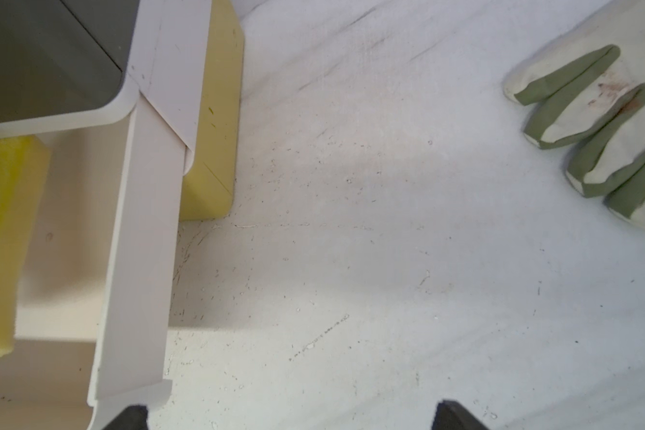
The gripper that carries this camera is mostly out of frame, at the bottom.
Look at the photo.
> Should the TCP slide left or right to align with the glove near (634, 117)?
Right
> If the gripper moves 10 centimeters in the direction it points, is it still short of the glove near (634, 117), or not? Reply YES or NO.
YES
